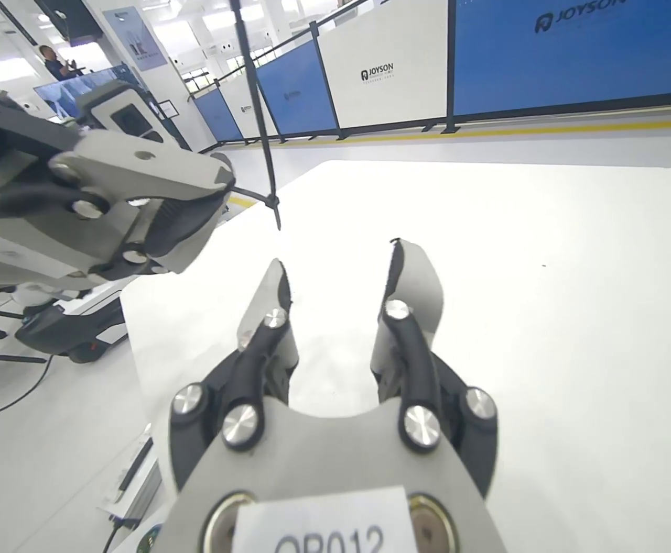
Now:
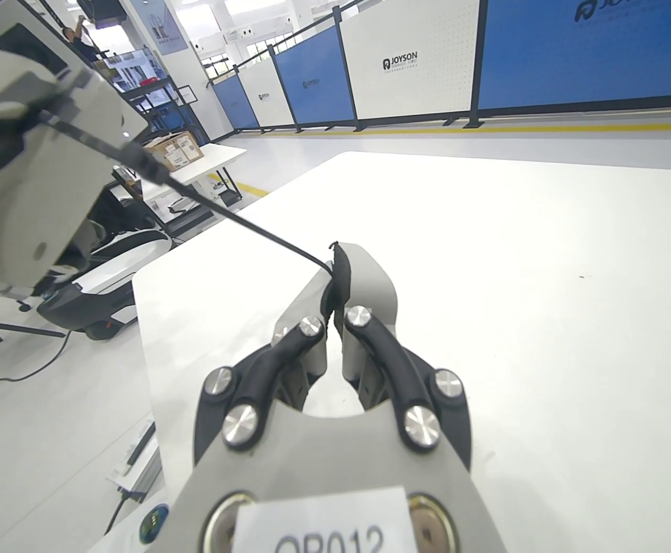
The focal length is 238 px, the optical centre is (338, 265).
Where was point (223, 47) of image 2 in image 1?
[203, 62]
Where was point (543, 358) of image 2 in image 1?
[516, 341]
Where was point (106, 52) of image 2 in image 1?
[82, 69]
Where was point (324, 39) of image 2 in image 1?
[303, 52]
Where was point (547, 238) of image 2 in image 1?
[516, 232]
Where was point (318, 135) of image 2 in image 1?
[302, 144]
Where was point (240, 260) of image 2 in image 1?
[231, 269]
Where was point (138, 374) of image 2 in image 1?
[127, 396]
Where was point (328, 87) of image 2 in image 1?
[309, 98]
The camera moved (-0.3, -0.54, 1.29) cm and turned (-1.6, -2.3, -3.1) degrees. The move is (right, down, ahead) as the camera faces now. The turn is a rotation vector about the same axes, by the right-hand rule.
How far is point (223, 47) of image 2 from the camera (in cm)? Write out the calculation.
In image 1: (203, 62)
Lens distortion: small
Without the rotation = (203, 62) rotated by (1.6, 2.3, 3.1) degrees = (223, 48)
Disparity in y = 48 − 47 = 1 px, too small to triangulate
Estimated depth ≈ 427.2 cm
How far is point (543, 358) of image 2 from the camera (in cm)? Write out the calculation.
In image 1: (516, 341)
Lens distortion: small
Without the rotation = (516, 341) rotated by (1.6, 2.3, 3.1) degrees = (525, 346)
Disparity in x = 525 − 543 = -18 px
Pixels from centre = 525 − 338 = 187 px
Depth = (focal length × move right − pixels from centre × move ahead) ÷ disparity = (238 × (-0.3) − 187 × 1.29) ÷ (-18) = (-71.4 − 241.23) ÷ (-18) = -312.63 ÷ (-18) = 17.4 cm
